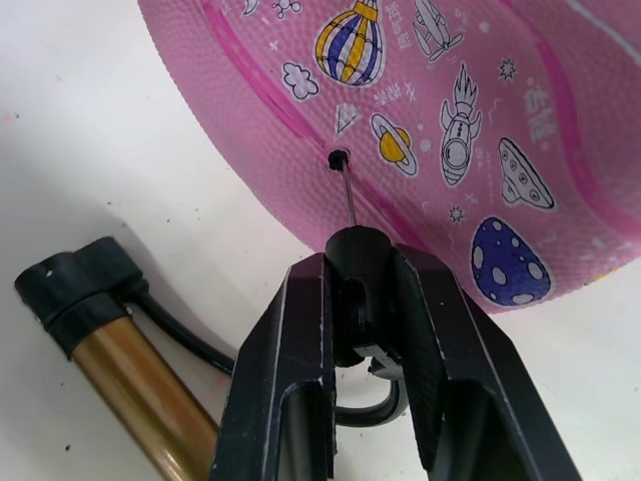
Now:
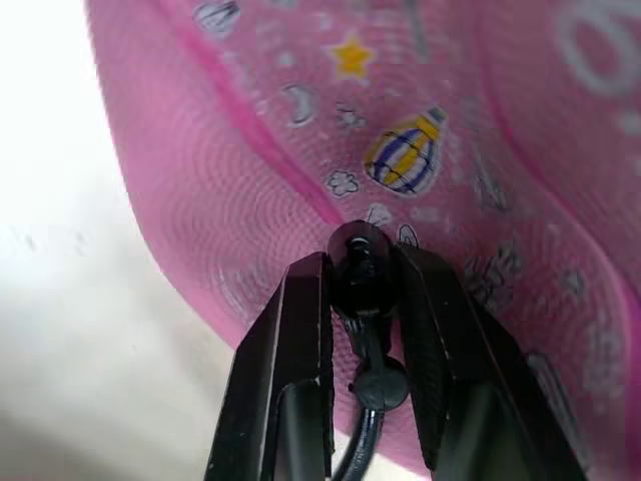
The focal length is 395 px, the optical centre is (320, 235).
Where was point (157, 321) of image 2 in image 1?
[261, 249]
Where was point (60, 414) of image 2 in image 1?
[217, 327]
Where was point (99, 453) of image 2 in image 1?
hidden
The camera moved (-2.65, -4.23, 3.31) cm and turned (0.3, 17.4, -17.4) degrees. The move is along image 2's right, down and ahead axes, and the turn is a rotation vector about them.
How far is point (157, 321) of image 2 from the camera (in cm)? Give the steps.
In image 1: (261, 249)
Lens distortion: small
Without the rotation = (261, 249) rotated by (-0.3, -17.4, 17.4) degrees = (128, 213)
Parallax in y = 213 − 321 = -108 px
Pixels from centre = 213 − 235 = -22 px
Depth = (focal length × move down − pixels from centre × move ahead) ÷ parallax = (395 × (-4.23) − (-22) × 3.31) ÷ (-108) = (-1670.85 − (-72.82)) ÷ (-108) = -1598.03 ÷ (-108) = 14.8 cm
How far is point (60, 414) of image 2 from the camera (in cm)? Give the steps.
In image 1: (217, 327)
Lens distortion: small
Without the rotation = (217, 327) rotated by (-0.3, -17.4, 17.4) degrees = (46, 283)
Parallax in y = 283 − 414 = -131 px
Pixels from centre = 283 − 235 = 48 px
Depth = (focal length × move down − pixels from centre × move ahead) ÷ parallax = (395 × (-4.23) − 48 × 3.31) ÷ (-131) = (-1670.85 − 158.88) ÷ (-131) = -1829.73 ÷ (-131) = 14.0 cm
